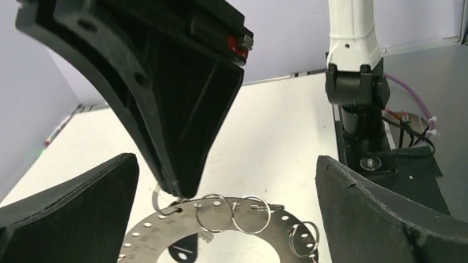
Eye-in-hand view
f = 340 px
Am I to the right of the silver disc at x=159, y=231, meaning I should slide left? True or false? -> True.
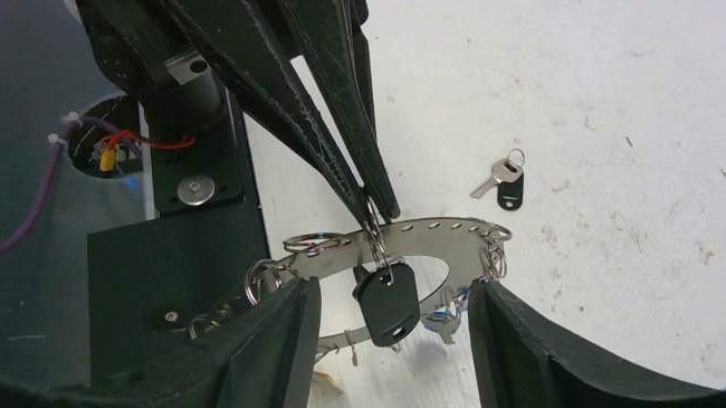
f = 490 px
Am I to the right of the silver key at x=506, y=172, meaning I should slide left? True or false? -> False.
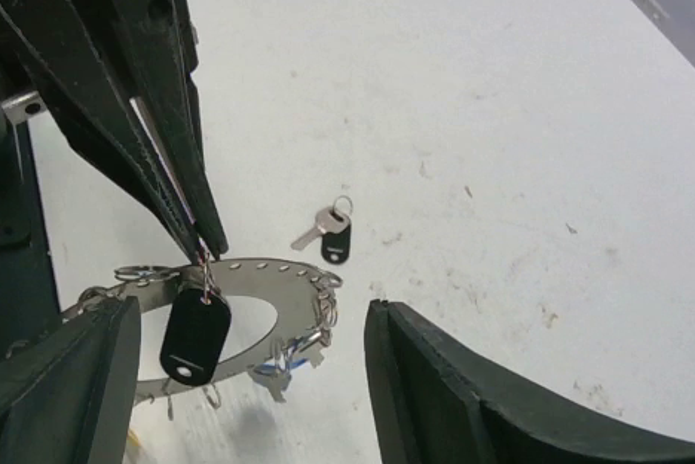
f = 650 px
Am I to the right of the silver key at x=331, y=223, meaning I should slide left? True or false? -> False.
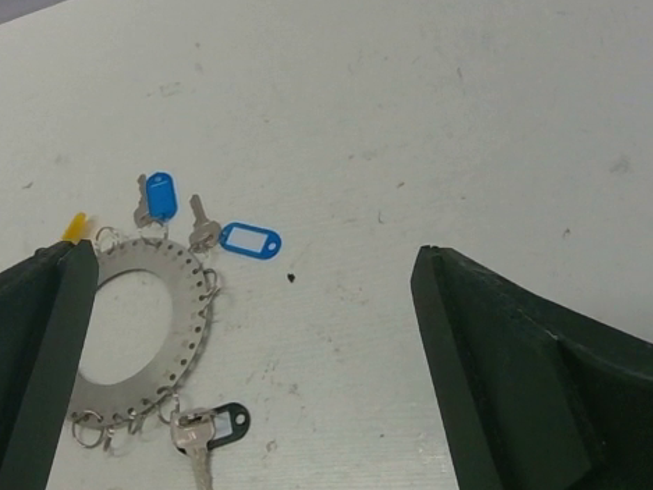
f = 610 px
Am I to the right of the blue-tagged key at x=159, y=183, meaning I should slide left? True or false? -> True.
